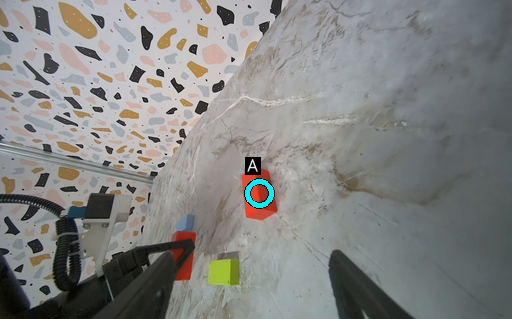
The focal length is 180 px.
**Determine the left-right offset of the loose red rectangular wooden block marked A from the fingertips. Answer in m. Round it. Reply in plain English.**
0.01 meters right to line up with the loose red rectangular wooden block marked A.

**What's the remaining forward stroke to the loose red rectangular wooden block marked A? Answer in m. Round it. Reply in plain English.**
0.12 meters in the pointing direction.

